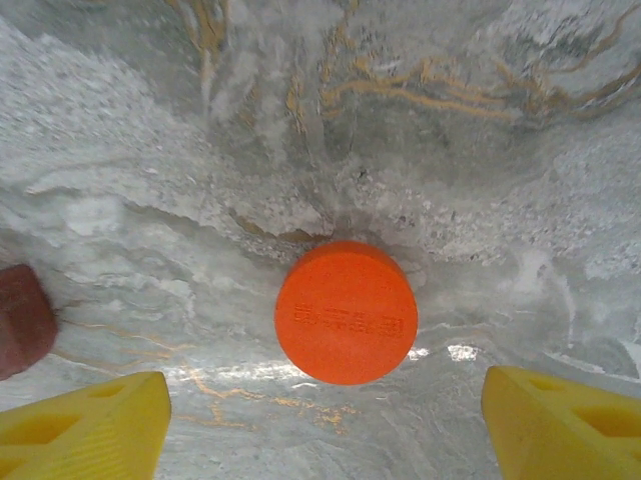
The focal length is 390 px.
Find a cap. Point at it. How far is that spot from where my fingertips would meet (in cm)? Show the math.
Where the fingertips would meet: at (326, 388), depth ≈ 9.3 cm
Cap: at (346, 317), depth ≈ 13.6 cm
Ahead = object depth - fingertip depth = 13.6 - 9.3 = 4.3 cm
Right of the fingertips ≈ 0.7 cm
Down from the fingertips ≈ -0.9 cm
Straight-line distance = √(ahead² + right² + down²) = √(4.3² + 0.7² + (-0.9)²) = 4.4 cm
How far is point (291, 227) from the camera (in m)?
0.149
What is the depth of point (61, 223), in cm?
15.4
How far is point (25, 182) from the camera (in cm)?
15.1
